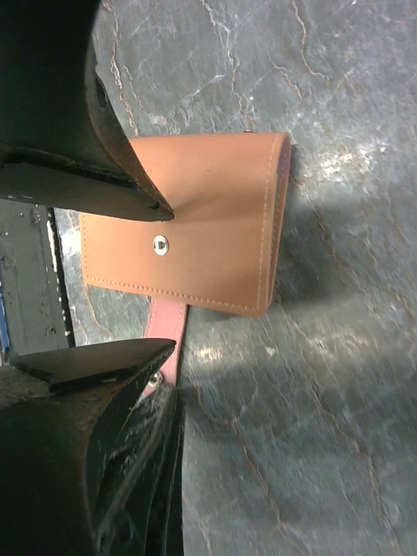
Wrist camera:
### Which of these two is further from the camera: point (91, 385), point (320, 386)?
Point (320, 386).

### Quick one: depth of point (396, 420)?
It's 13.6 cm away.

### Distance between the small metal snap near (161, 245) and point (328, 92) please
Approximately 9.5 cm.

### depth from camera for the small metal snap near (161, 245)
Approximately 15.6 cm.

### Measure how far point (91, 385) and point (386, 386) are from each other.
Close to 11.5 cm.

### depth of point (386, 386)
The camera is 13.6 cm from point (386, 386).

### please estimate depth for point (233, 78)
15.5 cm or so.

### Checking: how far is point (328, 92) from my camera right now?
Estimated at 13.8 cm.

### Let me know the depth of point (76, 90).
Looks like 5.1 cm.

